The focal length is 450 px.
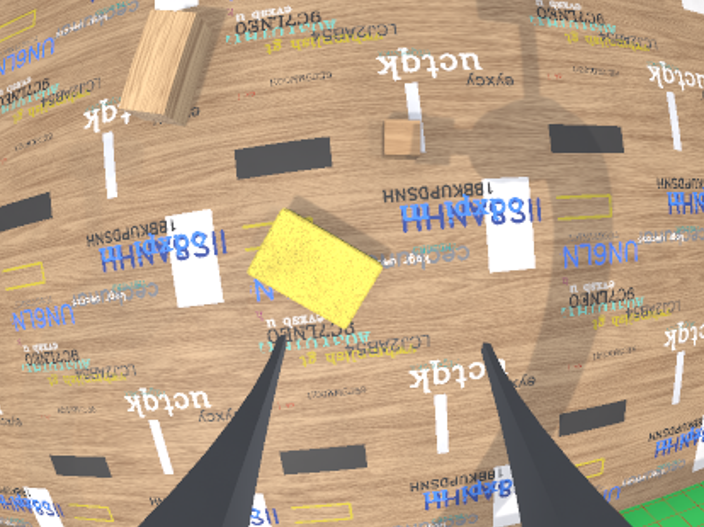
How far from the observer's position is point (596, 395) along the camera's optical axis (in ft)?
1.494

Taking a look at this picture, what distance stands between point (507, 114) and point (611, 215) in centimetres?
15.8

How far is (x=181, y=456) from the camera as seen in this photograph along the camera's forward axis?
0.459 meters

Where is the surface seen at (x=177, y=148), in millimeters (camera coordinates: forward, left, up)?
(428, 177, 119)

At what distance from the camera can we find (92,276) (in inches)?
17.30

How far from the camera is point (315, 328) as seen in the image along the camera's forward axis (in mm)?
446

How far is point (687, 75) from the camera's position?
42.0 centimetres

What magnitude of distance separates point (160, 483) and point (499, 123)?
55.6 centimetres

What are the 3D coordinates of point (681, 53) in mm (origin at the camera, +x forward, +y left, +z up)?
(417, -404, 274)

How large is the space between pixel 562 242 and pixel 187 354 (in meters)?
0.411

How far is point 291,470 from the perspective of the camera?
1.512 feet

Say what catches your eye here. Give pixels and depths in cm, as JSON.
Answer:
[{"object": "block", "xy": [167, 67], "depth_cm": 36.4}, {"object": "cube", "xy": [402, 140], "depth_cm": 39.7}, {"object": "sponge", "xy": [315, 267], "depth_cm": 40.7}]

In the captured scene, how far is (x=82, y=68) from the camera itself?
418 millimetres

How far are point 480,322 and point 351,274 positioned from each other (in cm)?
14.6

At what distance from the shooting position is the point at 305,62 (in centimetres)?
42.1
